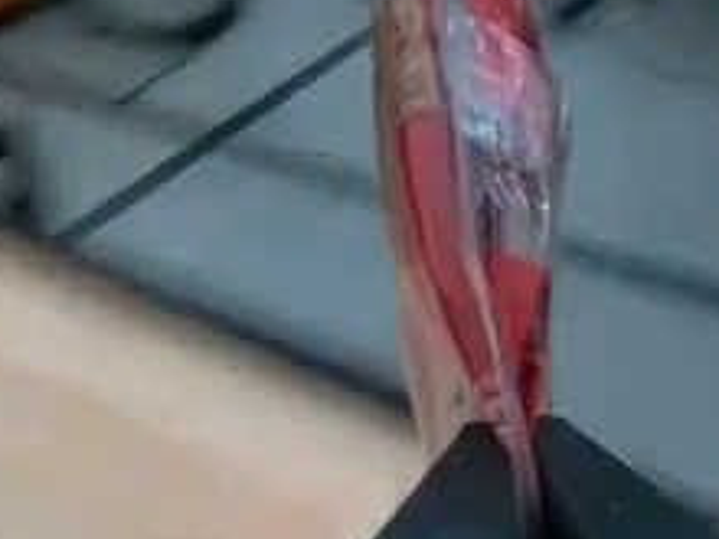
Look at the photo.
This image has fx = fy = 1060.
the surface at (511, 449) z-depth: 9.5 centimeters
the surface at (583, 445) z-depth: 9.7 centimeters
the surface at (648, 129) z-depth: 233.8 centimeters
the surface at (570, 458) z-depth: 9.3 centimeters
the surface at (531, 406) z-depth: 10.2 centimeters
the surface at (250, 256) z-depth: 210.6 centimeters
